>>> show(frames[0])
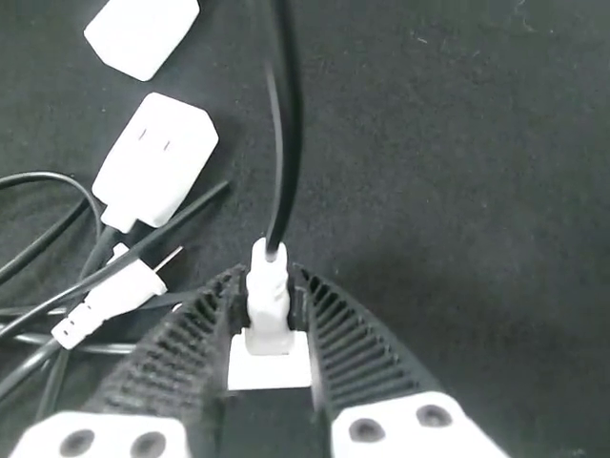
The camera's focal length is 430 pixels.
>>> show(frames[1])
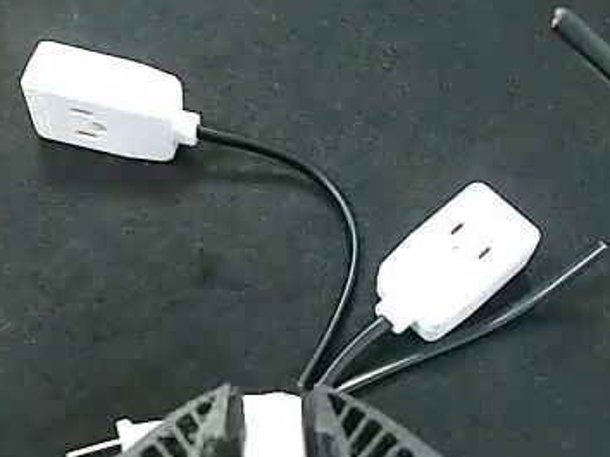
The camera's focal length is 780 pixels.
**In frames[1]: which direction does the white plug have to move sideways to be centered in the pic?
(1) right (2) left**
(2)

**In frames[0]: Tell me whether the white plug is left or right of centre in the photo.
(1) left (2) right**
(1)

